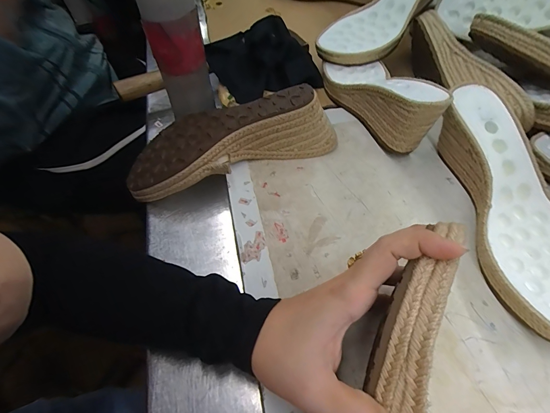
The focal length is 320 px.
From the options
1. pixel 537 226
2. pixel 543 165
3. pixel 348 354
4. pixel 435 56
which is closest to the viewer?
pixel 348 354

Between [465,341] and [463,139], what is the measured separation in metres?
0.182

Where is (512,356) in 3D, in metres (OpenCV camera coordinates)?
(0.176, 0.111, 0.233)

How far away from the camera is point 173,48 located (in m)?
0.356

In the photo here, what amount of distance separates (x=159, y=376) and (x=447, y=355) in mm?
223

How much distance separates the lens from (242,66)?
0.439 meters

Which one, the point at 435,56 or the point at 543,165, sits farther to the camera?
the point at 435,56

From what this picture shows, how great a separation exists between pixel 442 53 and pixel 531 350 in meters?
0.327

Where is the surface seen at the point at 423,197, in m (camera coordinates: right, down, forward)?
(0.152, -0.010, 0.321)

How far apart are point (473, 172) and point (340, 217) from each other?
0.133 metres

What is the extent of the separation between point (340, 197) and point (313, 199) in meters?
0.028

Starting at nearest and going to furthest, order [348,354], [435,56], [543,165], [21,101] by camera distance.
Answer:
[348,354], [543,165], [435,56], [21,101]

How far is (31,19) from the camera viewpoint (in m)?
0.524

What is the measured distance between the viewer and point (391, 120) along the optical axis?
32.2 cm

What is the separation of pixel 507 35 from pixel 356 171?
218 millimetres

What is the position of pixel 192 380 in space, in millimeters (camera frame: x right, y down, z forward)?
(-65, 137, 249)

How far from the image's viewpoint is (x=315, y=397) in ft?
0.511

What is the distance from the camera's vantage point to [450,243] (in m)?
0.173

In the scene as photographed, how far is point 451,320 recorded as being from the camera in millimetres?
249

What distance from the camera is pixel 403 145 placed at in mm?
333

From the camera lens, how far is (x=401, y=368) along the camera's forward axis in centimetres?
16.7

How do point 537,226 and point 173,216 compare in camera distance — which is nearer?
point 537,226
